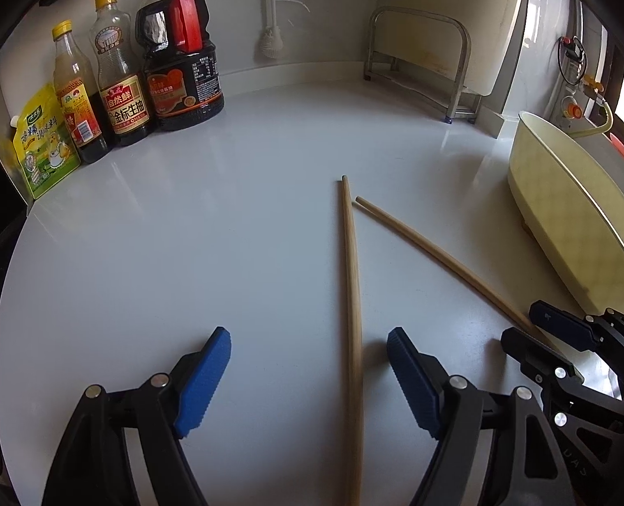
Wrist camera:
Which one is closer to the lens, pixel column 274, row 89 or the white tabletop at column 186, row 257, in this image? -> the white tabletop at column 186, row 257
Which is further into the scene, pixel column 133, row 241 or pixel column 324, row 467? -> pixel column 133, row 241
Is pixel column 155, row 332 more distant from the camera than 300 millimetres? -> no
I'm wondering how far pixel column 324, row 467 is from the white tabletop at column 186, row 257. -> approx. 146 millimetres
